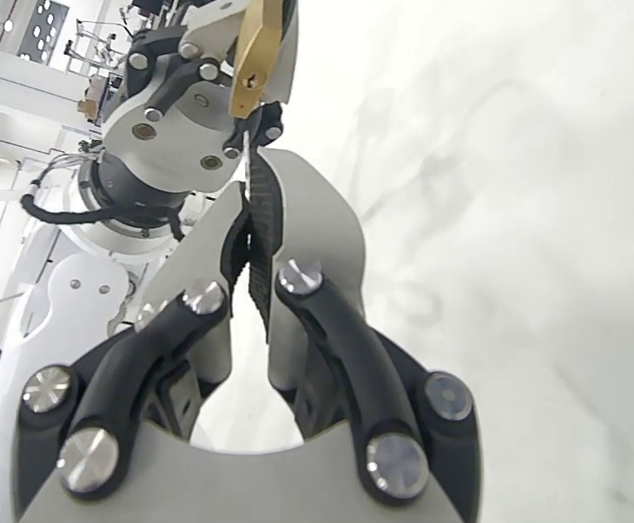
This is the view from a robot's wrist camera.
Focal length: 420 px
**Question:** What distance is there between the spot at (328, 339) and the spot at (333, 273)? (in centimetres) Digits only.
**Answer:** 2

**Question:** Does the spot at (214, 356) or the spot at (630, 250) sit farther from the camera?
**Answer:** spot at (630, 250)

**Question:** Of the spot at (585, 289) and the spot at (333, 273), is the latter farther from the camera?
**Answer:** No

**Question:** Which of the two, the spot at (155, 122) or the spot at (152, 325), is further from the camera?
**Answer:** spot at (155, 122)

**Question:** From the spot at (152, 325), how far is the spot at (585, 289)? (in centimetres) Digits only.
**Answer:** 17

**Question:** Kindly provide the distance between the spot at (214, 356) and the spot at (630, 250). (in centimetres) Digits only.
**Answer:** 16

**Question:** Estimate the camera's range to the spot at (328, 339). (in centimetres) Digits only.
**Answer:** 8

